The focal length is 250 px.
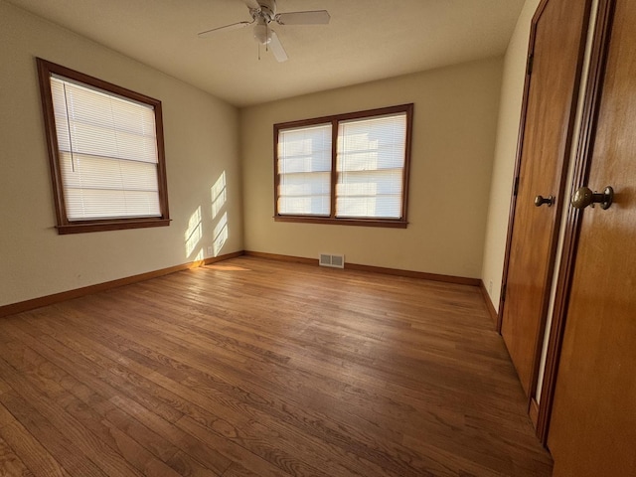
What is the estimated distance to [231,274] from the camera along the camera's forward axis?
361cm

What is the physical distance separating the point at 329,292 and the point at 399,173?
1.90 m

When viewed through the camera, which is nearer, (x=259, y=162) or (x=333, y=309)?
(x=333, y=309)

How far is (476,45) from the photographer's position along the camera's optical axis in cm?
261

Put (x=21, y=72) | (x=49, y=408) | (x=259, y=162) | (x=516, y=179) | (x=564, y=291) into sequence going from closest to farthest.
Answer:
1. (x=564, y=291)
2. (x=49, y=408)
3. (x=516, y=179)
4. (x=21, y=72)
5. (x=259, y=162)

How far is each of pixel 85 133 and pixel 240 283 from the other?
2.34 m

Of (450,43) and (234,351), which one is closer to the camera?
(234,351)

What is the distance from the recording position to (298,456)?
103 cm

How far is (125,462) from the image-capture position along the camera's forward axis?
100 centimetres

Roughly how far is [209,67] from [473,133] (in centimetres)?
336

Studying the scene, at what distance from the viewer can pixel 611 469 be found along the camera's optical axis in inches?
26.2

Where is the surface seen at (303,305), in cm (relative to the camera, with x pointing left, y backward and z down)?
(15, -254, 68)

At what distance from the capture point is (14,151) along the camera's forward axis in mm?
2221

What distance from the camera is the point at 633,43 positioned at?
711 millimetres

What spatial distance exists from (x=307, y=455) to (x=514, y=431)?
0.95m

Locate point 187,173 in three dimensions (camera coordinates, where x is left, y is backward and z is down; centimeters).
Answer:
(195, -372, -97)

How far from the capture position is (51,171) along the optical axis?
2.44 meters

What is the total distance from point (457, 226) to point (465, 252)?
356 millimetres

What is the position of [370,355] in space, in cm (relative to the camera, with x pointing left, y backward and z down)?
(-36, -172, 80)

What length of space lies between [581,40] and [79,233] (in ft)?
13.4

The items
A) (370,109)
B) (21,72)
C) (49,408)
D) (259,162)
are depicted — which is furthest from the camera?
(259,162)

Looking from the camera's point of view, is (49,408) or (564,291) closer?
(564,291)

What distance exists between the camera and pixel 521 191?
1.77 meters
